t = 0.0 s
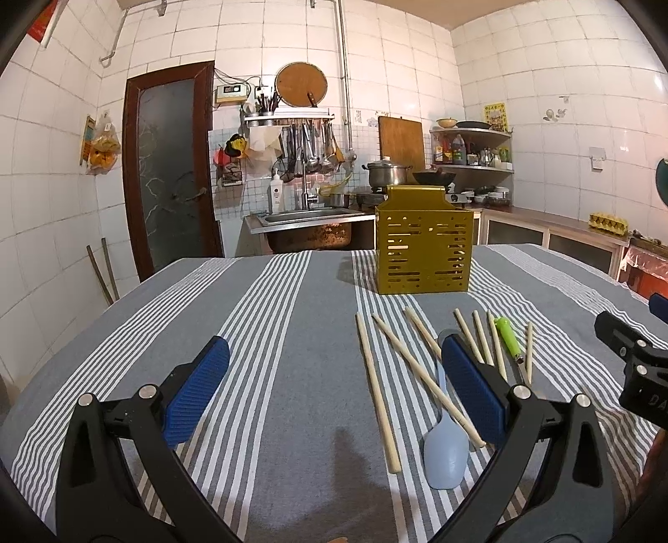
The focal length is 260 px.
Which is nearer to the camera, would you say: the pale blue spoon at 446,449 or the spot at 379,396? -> the pale blue spoon at 446,449
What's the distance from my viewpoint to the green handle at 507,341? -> 23.3 cm
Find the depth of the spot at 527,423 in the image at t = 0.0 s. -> 4.5 cm
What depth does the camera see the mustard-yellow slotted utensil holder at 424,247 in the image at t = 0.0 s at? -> 37.0 cm
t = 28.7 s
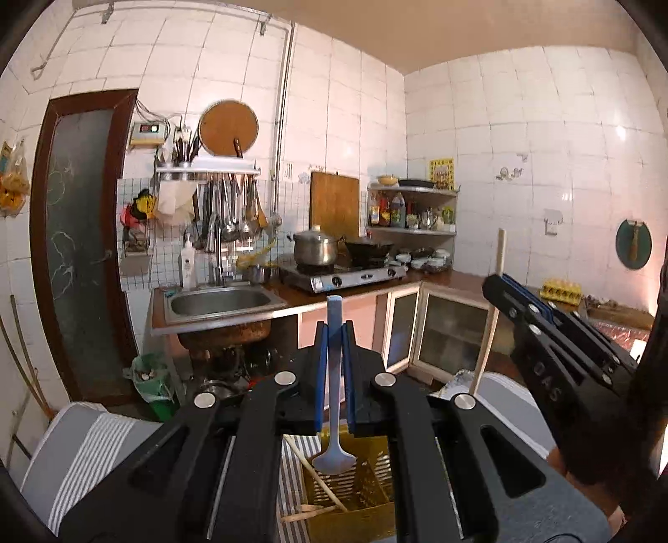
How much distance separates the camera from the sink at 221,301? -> 108.8 cm
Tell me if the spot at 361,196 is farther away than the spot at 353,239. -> yes
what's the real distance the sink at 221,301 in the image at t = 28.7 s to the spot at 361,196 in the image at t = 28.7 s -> 136.0 cm
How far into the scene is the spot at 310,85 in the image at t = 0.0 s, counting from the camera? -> 147.1 cm
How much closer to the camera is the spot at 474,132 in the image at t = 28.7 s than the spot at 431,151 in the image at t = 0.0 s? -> 29.0 cm
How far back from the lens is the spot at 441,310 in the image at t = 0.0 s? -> 32.9 cm
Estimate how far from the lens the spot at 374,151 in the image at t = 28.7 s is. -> 201.1 cm
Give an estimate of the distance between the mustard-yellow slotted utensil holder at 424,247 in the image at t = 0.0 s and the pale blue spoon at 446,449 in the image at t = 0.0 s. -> 29.0 cm
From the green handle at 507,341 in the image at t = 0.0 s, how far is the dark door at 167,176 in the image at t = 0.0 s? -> 181.3 cm
